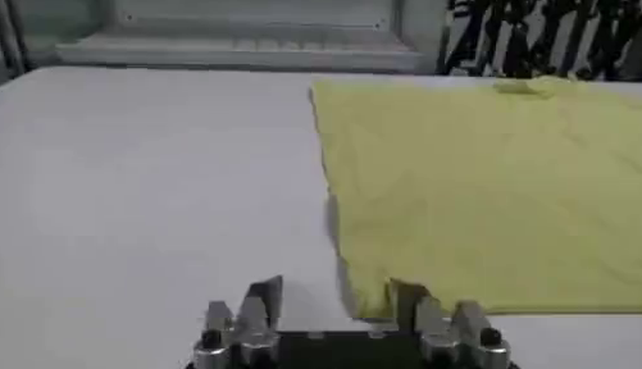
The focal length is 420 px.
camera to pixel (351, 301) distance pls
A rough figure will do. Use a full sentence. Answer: Pixel (351, 301) lies at roughly 23cm from the camera.
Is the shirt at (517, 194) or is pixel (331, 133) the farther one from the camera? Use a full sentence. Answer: Looking at the shirt at (517, 194) and pixel (331, 133), the one further back is pixel (331, 133).
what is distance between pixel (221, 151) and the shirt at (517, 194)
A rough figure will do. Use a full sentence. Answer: Pixel (221, 151) and the shirt at (517, 194) are 26cm apart.
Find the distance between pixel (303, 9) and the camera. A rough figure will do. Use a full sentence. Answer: From the viewpoint of this photo, pixel (303, 9) is 136cm away.
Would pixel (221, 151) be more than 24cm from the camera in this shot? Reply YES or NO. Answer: YES.
